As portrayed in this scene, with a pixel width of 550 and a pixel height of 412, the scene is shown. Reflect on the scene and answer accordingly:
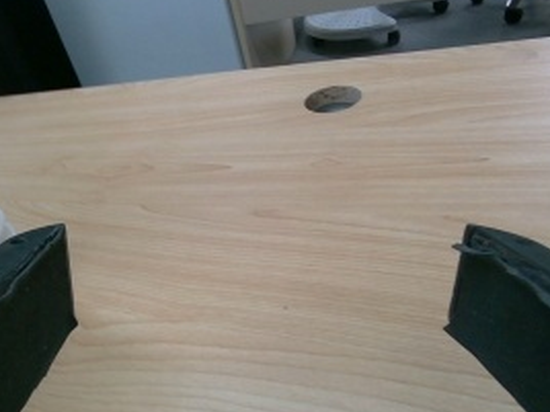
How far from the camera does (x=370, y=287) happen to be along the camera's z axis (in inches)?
9.23

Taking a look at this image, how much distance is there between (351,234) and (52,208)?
0.807ft

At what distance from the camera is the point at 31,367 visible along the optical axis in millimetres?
73

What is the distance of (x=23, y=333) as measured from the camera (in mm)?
70

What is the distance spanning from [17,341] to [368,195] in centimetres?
24.7

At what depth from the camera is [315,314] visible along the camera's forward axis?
22.7 cm

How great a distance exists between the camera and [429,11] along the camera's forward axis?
6.954 feet

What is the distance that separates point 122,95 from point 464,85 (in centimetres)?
36.5

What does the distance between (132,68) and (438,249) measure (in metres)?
1.766

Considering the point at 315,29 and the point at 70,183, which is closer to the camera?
the point at 70,183

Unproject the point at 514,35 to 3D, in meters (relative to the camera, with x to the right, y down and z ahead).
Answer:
(0.866, -0.623, 1.754)

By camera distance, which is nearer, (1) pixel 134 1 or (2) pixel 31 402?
(2) pixel 31 402

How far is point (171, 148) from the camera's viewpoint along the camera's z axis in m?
0.392

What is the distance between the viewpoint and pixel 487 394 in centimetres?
18.4

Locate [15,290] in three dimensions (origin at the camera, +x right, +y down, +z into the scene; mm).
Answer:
(-43, 14, 68)

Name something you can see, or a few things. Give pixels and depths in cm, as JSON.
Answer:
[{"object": "table", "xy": [362, 216], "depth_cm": 27.7}]

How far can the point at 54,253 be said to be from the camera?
83mm

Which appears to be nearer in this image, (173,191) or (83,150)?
(173,191)
